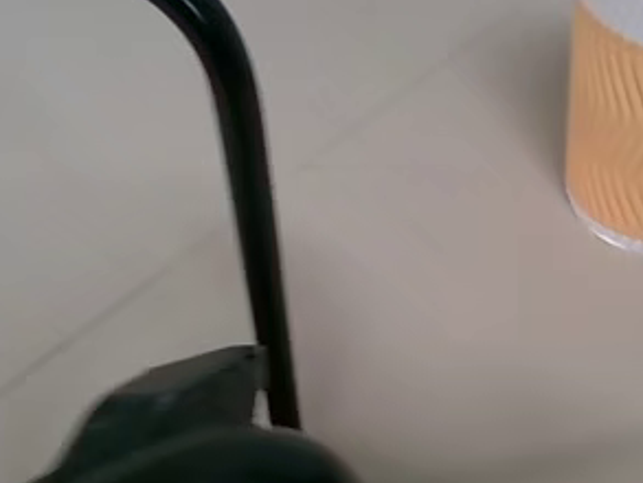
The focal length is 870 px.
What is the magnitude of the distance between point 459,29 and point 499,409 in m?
0.177

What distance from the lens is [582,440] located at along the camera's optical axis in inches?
7.95

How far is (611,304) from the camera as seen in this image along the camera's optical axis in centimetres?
23.3

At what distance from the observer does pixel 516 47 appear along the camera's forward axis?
326 millimetres

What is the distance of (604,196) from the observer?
24.2 centimetres

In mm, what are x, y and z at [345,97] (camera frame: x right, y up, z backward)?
(9, 50, -312)

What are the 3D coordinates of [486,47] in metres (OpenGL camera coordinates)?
(0.063, 0.073, -0.327)

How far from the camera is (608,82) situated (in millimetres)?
217

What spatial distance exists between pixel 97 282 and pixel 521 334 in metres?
0.120

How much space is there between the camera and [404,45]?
13.05 inches

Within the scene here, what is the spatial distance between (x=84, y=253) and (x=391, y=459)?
0.115m

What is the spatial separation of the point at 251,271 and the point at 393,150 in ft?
0.542

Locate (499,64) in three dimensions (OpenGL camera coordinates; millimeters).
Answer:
(66, 65, -319)

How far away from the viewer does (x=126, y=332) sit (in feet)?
0.794

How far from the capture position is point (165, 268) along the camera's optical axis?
0.845 ft

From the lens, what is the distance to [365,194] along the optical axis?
274 millimetres
